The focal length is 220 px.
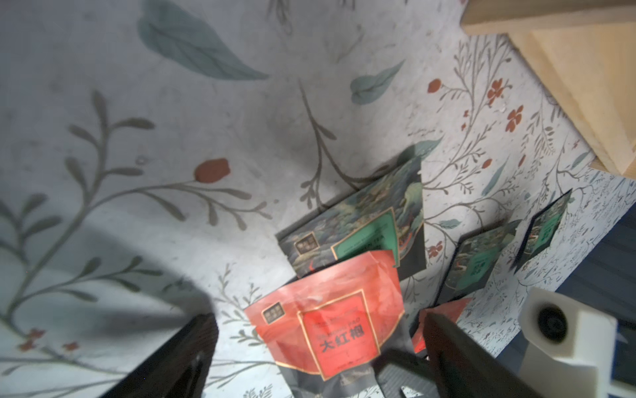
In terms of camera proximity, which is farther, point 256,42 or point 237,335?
point 237,335

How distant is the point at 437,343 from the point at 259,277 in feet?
0.25

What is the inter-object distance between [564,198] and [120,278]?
398 millimetres

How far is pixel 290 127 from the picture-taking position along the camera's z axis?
80 mm

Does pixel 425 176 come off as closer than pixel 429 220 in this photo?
Yes

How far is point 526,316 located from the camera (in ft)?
0.48

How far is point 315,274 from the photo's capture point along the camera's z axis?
11.2cm

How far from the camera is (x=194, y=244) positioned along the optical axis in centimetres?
8.2

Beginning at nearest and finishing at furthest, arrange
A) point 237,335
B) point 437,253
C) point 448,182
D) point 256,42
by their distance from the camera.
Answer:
point 256,42 < point 237,335 < point 448,182 < point 437,253

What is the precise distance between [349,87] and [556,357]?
17.6 centimetres

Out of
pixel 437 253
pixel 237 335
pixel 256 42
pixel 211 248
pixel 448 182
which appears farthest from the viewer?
pixel 437 253

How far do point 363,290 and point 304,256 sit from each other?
3.9 cm

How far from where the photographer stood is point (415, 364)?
0.14 m

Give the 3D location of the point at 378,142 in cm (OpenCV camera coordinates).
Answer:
(2.7, -2.4, 10.1)

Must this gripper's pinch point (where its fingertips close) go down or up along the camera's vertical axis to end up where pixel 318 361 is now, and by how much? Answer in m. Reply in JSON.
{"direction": "down", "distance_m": 0.036}

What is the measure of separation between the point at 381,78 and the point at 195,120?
0.227ft

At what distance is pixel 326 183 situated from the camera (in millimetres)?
97

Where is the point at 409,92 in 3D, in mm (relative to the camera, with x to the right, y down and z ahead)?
(40, -44, 97)

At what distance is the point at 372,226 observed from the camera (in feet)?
0.38

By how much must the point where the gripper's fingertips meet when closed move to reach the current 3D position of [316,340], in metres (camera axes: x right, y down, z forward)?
(-0.001, 0.022, 0.027)

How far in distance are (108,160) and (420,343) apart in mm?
286

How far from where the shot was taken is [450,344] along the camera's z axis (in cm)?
7.6

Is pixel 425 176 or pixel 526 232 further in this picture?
pixel 526 232

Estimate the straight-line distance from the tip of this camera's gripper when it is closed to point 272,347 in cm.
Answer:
4.1

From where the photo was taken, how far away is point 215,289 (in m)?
0.09

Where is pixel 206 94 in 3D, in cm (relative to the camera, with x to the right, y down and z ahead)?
(-3.2, -2.8, 6.4)

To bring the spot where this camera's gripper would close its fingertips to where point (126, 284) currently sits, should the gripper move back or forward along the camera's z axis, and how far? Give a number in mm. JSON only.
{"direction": "back", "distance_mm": 18}
